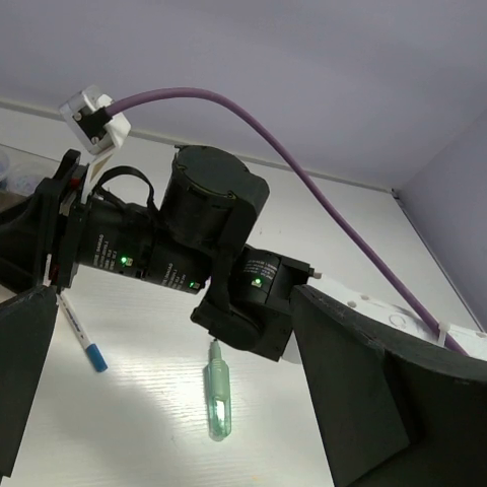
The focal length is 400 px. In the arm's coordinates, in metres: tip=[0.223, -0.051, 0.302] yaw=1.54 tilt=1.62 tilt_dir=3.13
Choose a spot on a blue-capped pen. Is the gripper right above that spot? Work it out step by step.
Blue-capped pen: pixel (80, 331)
Going straight down, the gripper lands at: (59, 472)
Error right in the picture ≈ -0.007 m, after correcting for the viewing angle (in raw pixels, the point is right of the landing spot)
Error up in the picture ≈ 0.140 m
Picture right, in the arm's axes = (cos(yaw), sin(yaw)) = (cos(1.54), sin(1.54)) = (0.031, 1.000)
Picture up, in the arm's axes = (-sin(yaw), cos(yaw)) = (-1.000, 0.031)
Move = error right × picture right + error up × picture up = -0.007 × (0.031, 1.000) + 0.140 × (-1.000, 0.031) = (-0.140, -0.003) m
Goal = tip + move = (0.223, -0.051) + (-0.140, -0.003) = (0.083, -0.054) m
Length of the move = √((-0.140)² + (-0.003)²) = 0.140 m
Lined up (within 0.02 m)? 0.140 ≥ 0.02, so no
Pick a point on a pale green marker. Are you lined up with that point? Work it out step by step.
Pale green marker: pixel (217, 401)
Going straight down, the gripper lands at: (59, 472)
Error right in the picture ≈ 0.161 m
Error up in the picture ≈ 0.087 m
Picture right, in the arm's axes = (cos(yaw), sin(yaw)) = (cos(1.54), sin(1.54)) = (0.031, 1.000)
Picture up, in the arm's axes = (-sin(yaw), cos(yaw)) = (-1.000, 0.031)
Move = error right × picture right + error up × picture up = 0.161 × (0.031, 1.000) + 0.087 × (-1.000, 0.031) = (-0.082, 0.164) m
Goal = tip + move = (0.223, -0.051) + (-0.082, 0.164) = (0.141, 0.113) m
Length of the move = √((-0.082)² + 0.164²) = 0.183 m
Lined up (within 0.02 m)? 0.183 ≥ 0.02, so no
